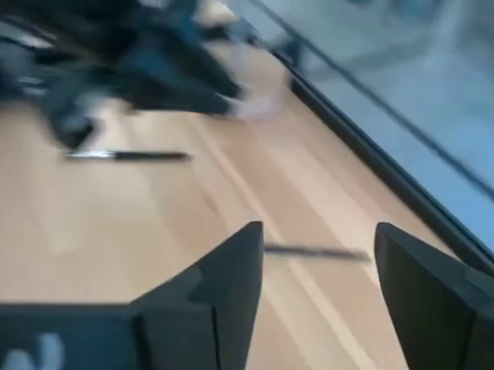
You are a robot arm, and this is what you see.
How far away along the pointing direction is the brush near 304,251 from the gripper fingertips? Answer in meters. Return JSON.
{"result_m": 0.198}
